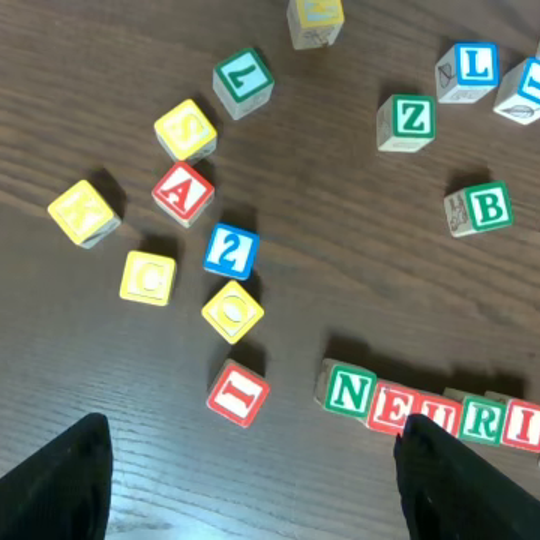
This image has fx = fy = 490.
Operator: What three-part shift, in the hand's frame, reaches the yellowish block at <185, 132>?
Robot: The fingertips need to go 4.2 cm to the left, 1.4 cm up and 24.7 cm forward.
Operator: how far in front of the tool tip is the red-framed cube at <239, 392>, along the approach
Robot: Around 16.9 cm to go.
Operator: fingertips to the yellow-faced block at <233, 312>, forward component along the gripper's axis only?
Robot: The yellow-faced block at <233, 312> is 19.3 cm ahead.
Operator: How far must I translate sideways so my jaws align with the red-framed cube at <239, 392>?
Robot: Roughly 0.7 cm to the left for the red-framed cube at <239, 392>.
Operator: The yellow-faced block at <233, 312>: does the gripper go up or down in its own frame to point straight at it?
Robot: In the end effector's frame, the vertical direction toward the yellow-faced block at <233, 312> is down.
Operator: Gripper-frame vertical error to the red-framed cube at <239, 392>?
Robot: For the arm to point straight at the red-framed cube at <239, 392>, its up/down shift in the end effector's frame is 13.0 cm down.
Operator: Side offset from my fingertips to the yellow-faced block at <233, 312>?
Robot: 1.1 cm to the left to line up with the yellow-faced block at <233, 312>.
